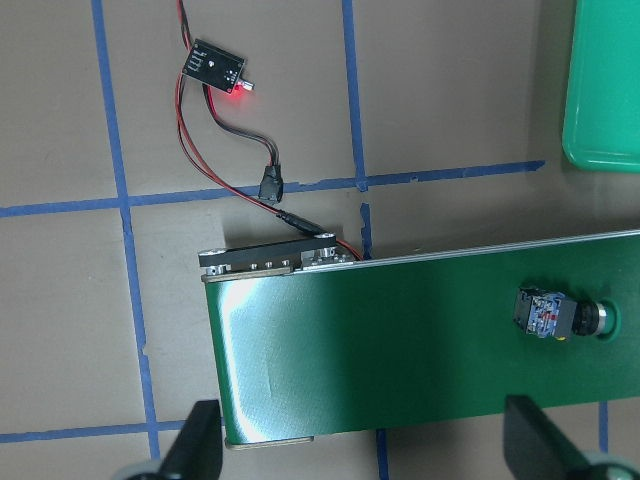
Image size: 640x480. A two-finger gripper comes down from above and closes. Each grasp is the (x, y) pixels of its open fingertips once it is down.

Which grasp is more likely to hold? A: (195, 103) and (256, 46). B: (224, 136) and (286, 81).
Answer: A

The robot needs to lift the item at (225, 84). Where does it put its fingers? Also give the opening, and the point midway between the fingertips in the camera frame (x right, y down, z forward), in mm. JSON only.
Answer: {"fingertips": [[211, 100], [233, 44]], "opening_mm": 57, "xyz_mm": [-96, -163, 447]}

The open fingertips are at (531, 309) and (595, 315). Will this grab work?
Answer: No

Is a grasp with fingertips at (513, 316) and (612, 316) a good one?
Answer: Yes

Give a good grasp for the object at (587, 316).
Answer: [[561, 344], [565, 279]]

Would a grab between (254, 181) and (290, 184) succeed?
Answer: Yes

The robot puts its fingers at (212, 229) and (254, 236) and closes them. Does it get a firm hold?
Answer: No

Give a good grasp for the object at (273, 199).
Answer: [[251, 179], [293, 186]]

